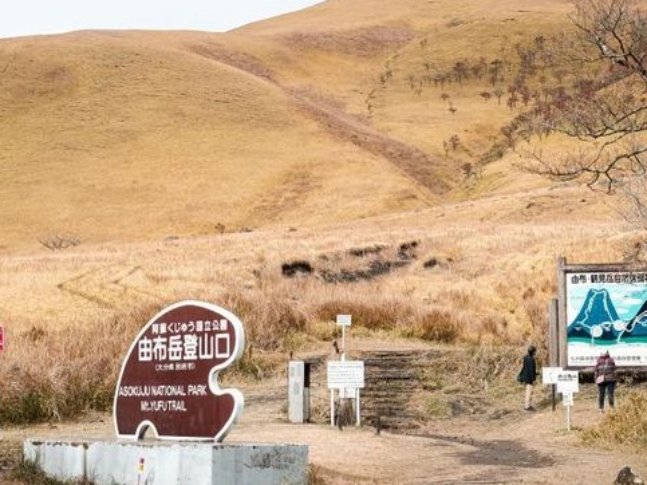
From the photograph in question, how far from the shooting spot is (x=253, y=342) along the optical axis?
34.3 m

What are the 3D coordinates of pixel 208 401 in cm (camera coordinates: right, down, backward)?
(-147, 202, -1688)

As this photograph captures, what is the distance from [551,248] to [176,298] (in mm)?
14337

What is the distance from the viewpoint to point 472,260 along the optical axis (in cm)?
4822

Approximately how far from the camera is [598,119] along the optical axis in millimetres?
18051

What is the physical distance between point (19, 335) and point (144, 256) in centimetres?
2321

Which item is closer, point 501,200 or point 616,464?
point 616,464

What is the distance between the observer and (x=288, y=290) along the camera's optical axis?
41.4 metres

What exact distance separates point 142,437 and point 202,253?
120 feet

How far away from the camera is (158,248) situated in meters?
59.3

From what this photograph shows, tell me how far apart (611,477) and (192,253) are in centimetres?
3721

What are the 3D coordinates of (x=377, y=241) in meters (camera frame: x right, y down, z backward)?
(2.20, -0.03, -54.45)

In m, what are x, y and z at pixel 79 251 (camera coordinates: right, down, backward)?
(-11.29, 0.40, -61.31)

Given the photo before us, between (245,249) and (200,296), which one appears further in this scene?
(245,249)

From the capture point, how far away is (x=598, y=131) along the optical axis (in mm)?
17785

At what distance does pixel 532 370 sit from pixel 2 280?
76.2ft

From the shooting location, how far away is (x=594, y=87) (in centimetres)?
2632

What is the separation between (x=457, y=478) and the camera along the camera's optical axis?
18.8 m

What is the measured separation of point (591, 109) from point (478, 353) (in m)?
14.4

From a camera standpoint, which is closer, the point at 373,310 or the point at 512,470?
the point at 512,470

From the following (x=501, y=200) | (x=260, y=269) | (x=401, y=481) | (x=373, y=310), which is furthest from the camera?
(x=501, y=200)

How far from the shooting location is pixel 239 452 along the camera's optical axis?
52.7 feet

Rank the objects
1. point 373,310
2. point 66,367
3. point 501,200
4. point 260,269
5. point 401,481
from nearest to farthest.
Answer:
point 401,481 < point 66,367 < point 373,310 < point 260,269 < point 501,200
